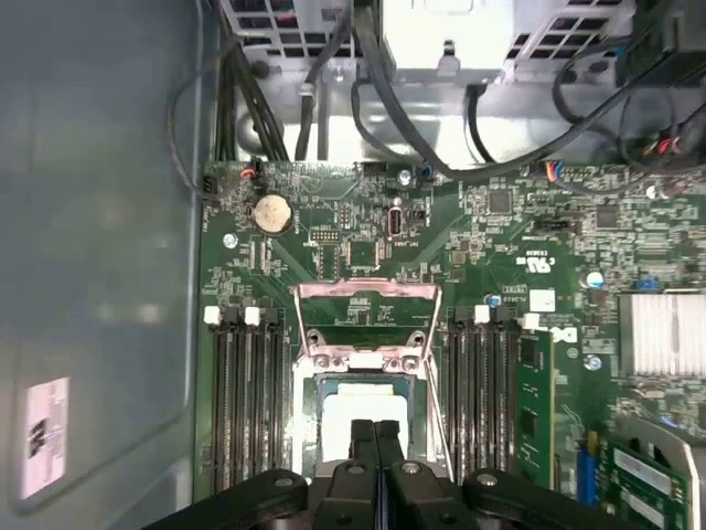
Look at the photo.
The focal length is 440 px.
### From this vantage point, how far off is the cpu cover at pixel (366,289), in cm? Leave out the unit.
23.1

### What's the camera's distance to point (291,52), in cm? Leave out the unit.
24.5

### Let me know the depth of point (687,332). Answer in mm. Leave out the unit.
223

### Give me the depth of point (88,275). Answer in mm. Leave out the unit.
141

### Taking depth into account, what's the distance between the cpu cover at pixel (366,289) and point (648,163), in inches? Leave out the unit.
6.5

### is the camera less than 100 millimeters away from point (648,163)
no

